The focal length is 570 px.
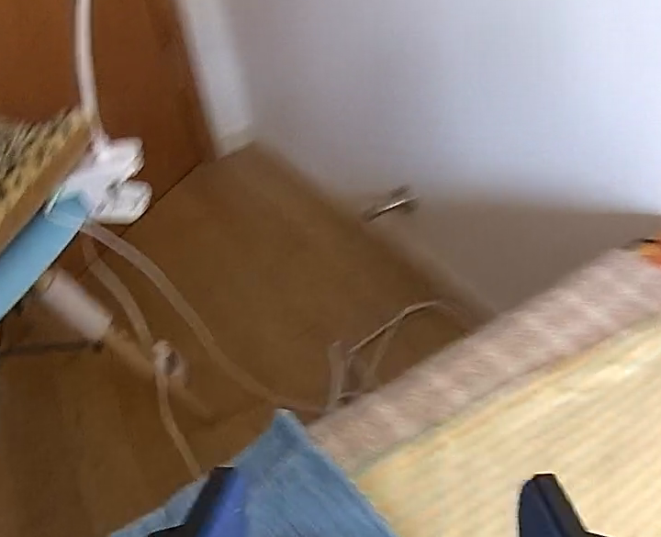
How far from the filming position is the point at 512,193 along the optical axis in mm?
635

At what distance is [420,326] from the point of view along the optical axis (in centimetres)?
83.8

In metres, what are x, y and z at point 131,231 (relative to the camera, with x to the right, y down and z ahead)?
(-0.460, -0.094, 1.274)

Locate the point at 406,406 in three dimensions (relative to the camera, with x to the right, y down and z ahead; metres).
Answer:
(0.044, 0.081, 0.329)

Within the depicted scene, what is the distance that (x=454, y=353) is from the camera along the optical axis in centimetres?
36.2

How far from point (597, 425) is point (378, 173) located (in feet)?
2.260

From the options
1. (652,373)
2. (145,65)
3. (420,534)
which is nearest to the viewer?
(420,534)

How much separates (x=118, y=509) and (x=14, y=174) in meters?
0.492

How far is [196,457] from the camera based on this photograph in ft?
2.398

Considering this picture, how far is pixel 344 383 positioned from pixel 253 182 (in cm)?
66.6

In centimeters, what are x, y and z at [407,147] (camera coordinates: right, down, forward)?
(10.7, -17.6, 80.8)

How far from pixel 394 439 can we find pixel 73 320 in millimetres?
495

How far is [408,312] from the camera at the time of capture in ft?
2.832

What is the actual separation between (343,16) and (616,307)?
2.043ft

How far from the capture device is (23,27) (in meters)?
1.018

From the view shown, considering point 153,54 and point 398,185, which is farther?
point 153,54

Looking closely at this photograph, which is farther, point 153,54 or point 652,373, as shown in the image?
point 153,54

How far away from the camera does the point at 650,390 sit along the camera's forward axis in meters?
0.291

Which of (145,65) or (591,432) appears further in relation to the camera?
(145,65)

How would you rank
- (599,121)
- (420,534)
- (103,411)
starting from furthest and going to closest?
(103,411) > (599,121) > (420,534)

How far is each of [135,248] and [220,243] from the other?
216 mm

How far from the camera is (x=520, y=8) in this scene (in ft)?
1.625

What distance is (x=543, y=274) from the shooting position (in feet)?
2.119
